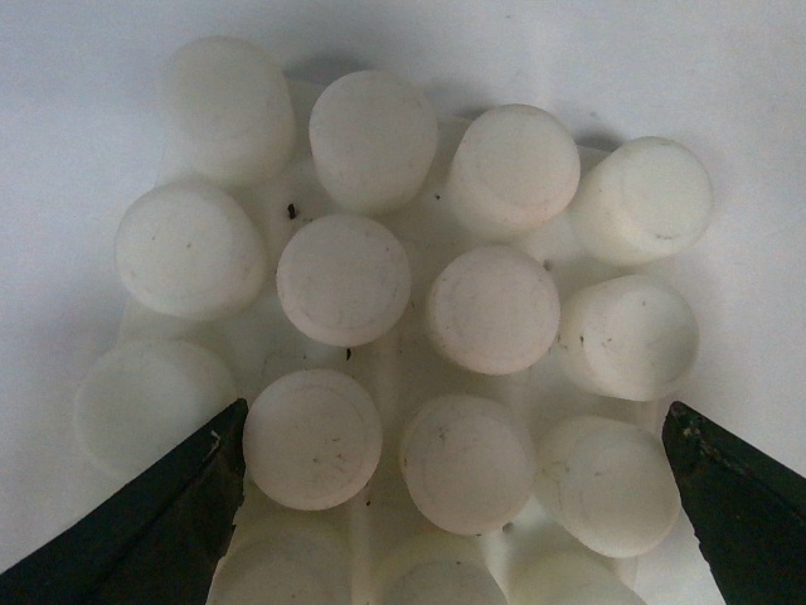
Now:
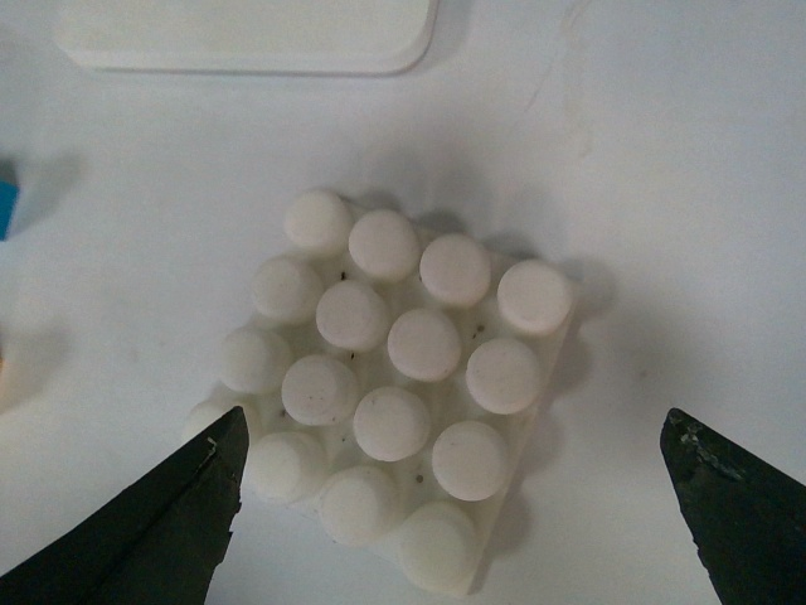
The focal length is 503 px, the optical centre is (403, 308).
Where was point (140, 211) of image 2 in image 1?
out of view
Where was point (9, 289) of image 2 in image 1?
out of view
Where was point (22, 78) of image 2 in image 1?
out of view
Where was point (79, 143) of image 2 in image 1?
out of view
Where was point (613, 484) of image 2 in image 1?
out of view
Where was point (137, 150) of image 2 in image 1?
out of view
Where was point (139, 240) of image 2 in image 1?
out of view
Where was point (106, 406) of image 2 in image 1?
out of view
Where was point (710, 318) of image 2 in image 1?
out of view
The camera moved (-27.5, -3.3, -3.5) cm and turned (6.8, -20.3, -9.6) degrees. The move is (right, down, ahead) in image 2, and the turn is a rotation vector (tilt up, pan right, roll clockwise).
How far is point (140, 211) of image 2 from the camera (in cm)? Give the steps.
In image 1: out of view, so can't triangulate
Depth by eye ≈ 27.7 cm
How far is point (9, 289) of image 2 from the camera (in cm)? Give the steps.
In image 1: out of view, so can't triangulate
Depth by eye ≈ 28.2 cm
